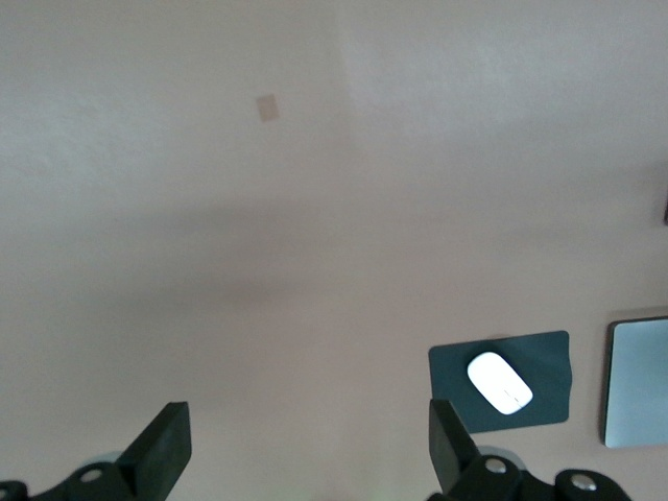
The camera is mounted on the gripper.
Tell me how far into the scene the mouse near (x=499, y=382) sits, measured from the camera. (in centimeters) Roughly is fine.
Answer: 58 cm
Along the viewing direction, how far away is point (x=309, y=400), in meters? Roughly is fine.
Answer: 0.61 m
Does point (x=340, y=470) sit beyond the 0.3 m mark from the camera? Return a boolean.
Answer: true
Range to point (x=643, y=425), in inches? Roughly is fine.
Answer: 24 in
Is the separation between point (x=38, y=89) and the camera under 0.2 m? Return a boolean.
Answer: false
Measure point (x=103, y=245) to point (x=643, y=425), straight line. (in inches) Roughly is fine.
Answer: 33 in
